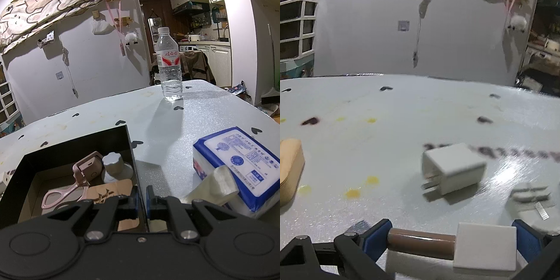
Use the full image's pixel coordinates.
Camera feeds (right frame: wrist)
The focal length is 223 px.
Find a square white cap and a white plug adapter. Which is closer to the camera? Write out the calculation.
Square white cap: pixel (486, 247), depth ≈ 12.0 cm
White plug adapter: pixel (454, 168), depth ≈ 20.4 cm
Compare the depths: 12.0 < 20.4
Closer to the camera: square white cap
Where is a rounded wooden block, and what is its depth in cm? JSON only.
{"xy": [280, 172], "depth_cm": 16.0}
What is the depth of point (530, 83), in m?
1.124
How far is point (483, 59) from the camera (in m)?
1.065
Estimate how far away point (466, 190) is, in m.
0.223
